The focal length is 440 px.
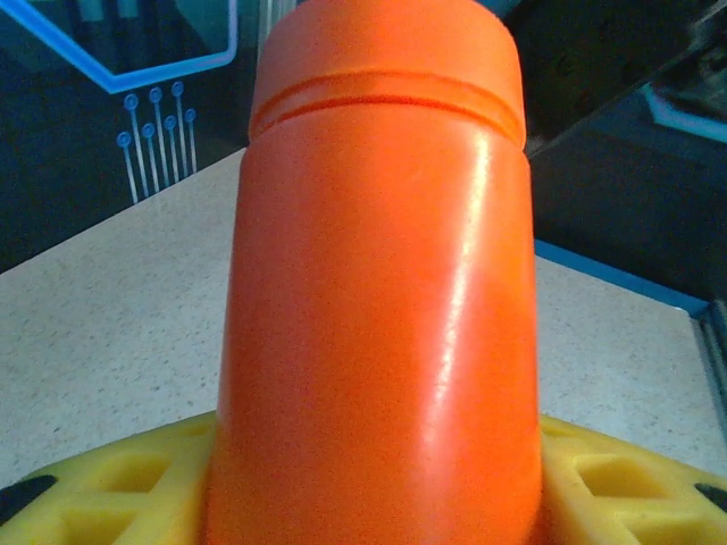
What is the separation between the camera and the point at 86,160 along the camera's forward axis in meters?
0.476

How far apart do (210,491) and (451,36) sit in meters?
0.072

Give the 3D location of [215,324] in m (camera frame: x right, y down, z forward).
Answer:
(-0.145, 0.051, 0.432)

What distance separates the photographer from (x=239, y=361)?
61 millimetres

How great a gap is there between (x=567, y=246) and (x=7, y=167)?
0.691 meters

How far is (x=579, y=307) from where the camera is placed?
1.806 feet

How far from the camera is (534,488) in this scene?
0.061 metres

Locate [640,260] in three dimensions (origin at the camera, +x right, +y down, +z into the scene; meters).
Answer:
(0.399, -0.016, 0.632)

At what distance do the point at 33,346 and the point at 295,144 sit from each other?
427 millimetres

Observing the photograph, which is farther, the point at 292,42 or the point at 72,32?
the point at 72,32

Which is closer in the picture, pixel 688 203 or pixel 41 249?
pixel 41 249

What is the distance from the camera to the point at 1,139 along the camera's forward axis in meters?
0.392

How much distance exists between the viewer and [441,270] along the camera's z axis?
2.21 inches

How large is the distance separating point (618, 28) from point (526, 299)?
11.6 centimetres

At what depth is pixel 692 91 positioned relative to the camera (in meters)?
0.158

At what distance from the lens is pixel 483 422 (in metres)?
0.056

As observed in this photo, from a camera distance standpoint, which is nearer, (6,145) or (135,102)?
(6,145)

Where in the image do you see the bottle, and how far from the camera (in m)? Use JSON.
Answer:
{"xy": [375, 284], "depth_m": 0.055}
